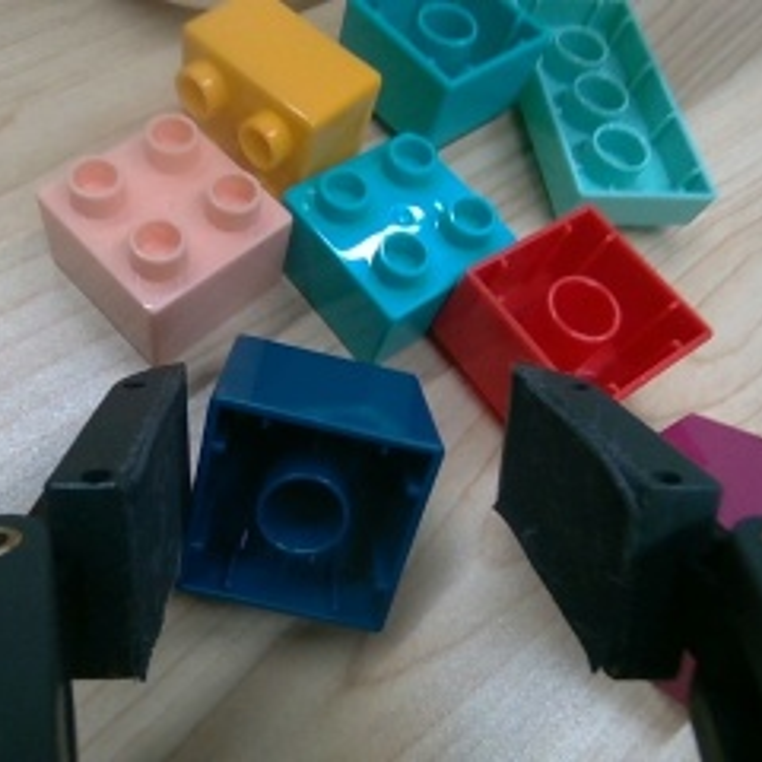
**To make the turquoise brick at (398,230) bump the pink brick at (163,223) by a sideways shove, should the shove go rightward or leftward, as the camera sees it?**
Leftward.

**Which sideways nudge to the turquoise brick at (398,230) is the risky one with the pink brick at (163,223) nearby, right or left from the camera's view?**
Left.

